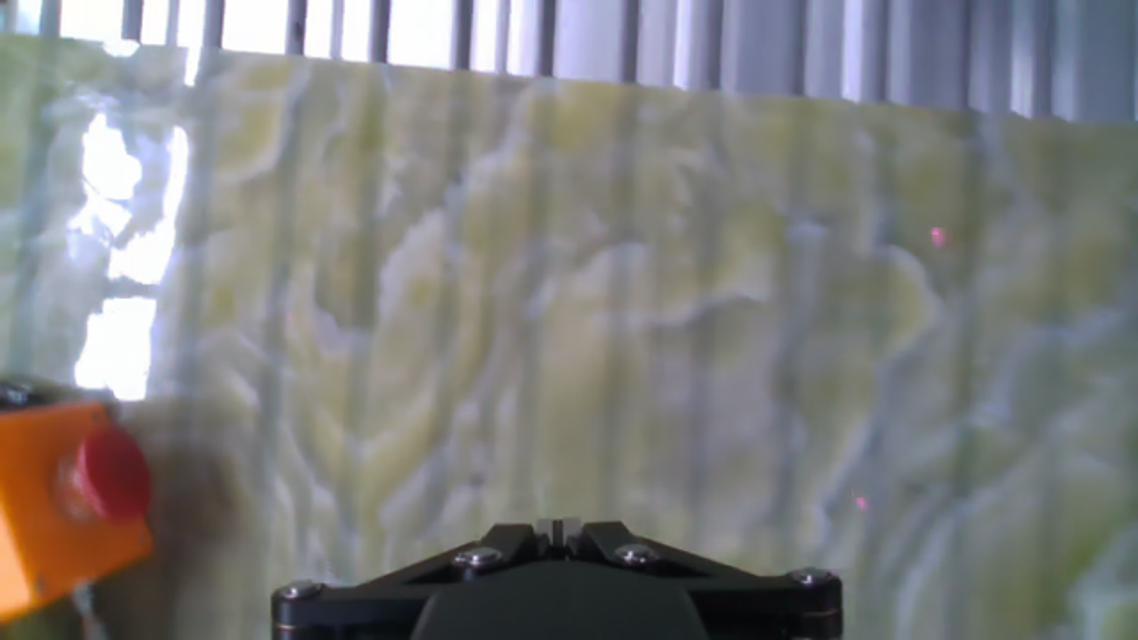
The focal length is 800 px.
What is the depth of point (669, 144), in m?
0.366
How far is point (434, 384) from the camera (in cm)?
36.3
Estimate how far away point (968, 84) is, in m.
0.366
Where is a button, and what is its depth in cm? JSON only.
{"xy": [107, 477], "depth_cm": 32.1}
